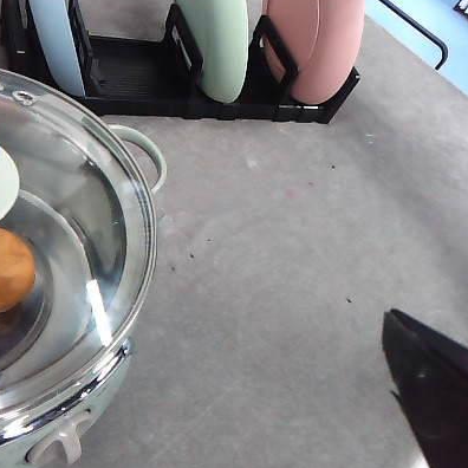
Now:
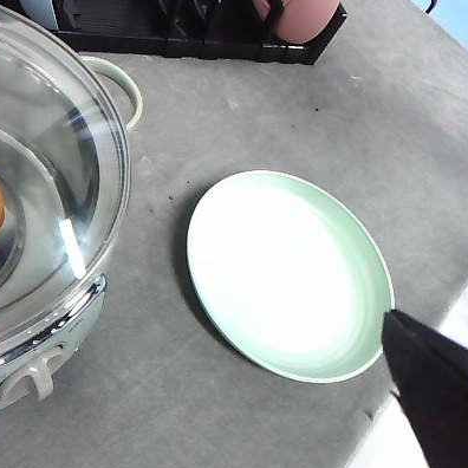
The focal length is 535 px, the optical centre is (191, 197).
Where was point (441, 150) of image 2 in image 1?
[458, 206]
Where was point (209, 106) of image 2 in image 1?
[228, 166]
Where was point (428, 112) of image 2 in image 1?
[444, 168]
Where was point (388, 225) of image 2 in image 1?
[408, 282]
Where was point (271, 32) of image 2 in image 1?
[286, 94]
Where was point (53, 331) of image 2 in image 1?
[82, 396]
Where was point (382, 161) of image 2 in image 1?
[400, 217]
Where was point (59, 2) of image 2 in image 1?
[87, 71]
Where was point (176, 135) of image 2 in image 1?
[197, 194]
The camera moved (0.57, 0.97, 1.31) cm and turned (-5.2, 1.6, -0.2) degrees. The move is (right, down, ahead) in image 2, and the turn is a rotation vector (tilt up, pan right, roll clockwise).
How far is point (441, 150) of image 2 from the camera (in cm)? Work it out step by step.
Same point in image 1: (458, 206)
Lens distortion: small
With the camera's turn undone = (458, 206) rotated by (5.2, -1.6, 0.2) degrees = (440, 158)
Disparity in y = 158 − 150 = 8 px, too small to triangulate
Estimated depth ≈ 69.6 cm
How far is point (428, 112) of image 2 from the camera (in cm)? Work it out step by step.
Same point in image 1: (444, 168)
Lens distortion: small
With the camera's turn undone = (444, 168) rotated by (5.2, -1.6, 0.2) degrees = (428, 120)
Disparity in y = 120 − 112 = 8 px, too small to triangulate
Estimated depth ≈ 73.5 cm
